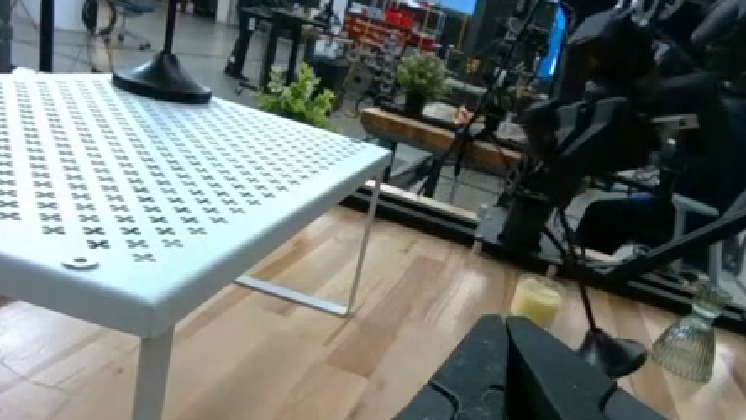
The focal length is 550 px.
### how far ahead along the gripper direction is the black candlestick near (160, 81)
32.3 centimeters

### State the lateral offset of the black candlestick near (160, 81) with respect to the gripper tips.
22.9 centimeters to the left

